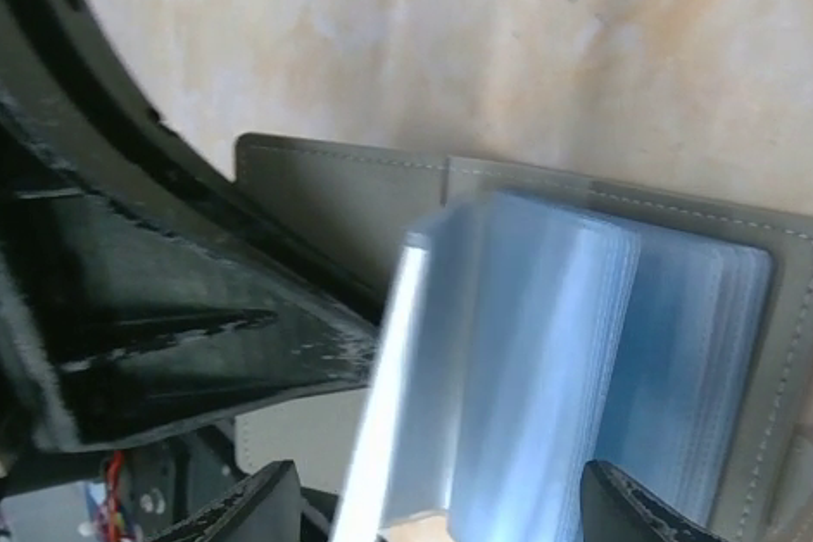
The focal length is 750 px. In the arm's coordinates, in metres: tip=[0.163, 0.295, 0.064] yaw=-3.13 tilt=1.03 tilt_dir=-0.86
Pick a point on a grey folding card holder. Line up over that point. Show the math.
Grey folding card holder: pixel (339, 190)
Where the gripper would land: (524, 453)
Offset right in the picture ≈ -0.065 m
Offset up in the picture ≈ 0.061 m
Picture right, in the arm's axes = (cos(yaw), sin(yaw)) = (cos(-3.13), sin(-3.13)) = (-1.000, -0.012)
Picture up, in the arm's axes = (-sin(yaw), cos(yaw)) = (0.012, -1.000)
Move = offset right * picture right + offset up * picture up = -0.065 * (-1.000, -0.012) + 0.061 * (0.012, -1.000) = (0.066, -0.060) m
Target = tip + move = (0.163, 0.295) + (0.066, -0.060) = (0.229, 0.235) m
Length of the move = sqrt(0.066^2 + (-0.060)^2) = 0.089 m
Lined up already (within 0.02 m)? 0.089 >= 0.02, so no
